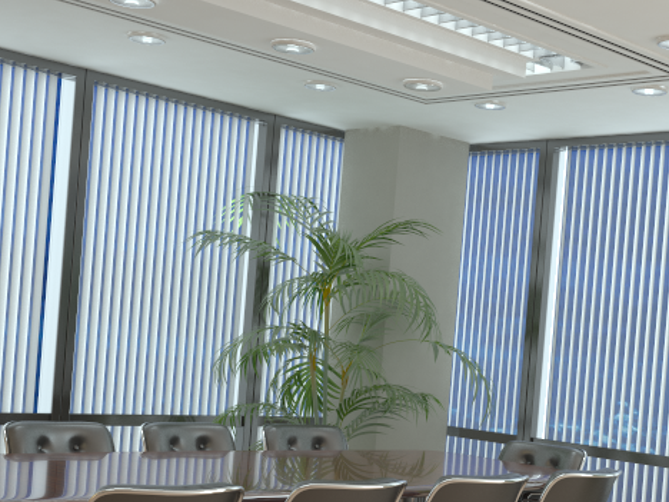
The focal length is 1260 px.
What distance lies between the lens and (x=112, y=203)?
8718 millimetres

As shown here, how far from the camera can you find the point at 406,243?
9601 mm

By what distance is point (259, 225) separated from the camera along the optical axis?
31.1 feet

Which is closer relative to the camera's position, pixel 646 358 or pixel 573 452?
pixel 573 452

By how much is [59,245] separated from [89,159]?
651 millimetres

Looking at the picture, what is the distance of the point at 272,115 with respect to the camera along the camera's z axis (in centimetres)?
955

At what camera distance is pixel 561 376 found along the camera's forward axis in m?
9.36

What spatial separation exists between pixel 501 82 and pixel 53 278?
10.4 ft

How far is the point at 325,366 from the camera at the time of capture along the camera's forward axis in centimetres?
879

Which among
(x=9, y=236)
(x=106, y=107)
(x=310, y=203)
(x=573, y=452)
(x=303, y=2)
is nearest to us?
(x=303, y=2)

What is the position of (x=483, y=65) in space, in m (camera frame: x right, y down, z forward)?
(0.80, -0.99, 6.82)

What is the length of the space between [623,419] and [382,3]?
4.12m

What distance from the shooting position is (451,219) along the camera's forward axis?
994cm

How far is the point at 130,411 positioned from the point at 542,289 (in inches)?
125

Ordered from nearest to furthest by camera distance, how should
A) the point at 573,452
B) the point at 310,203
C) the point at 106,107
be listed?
the point at 573,452 → the point at 106,107 → the point at 310,203

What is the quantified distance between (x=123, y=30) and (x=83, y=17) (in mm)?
285

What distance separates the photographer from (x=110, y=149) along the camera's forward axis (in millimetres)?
8766

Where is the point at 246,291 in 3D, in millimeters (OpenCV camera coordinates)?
(-655, 305, 9504)

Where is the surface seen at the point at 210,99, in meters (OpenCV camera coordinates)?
(-0.87, -1.07, 9.16)

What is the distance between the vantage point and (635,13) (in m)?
5.92

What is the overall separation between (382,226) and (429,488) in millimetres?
3799

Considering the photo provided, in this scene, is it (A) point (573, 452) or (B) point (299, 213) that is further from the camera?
(B) point (299, 213)

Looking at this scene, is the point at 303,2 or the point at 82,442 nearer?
the point at 303,2
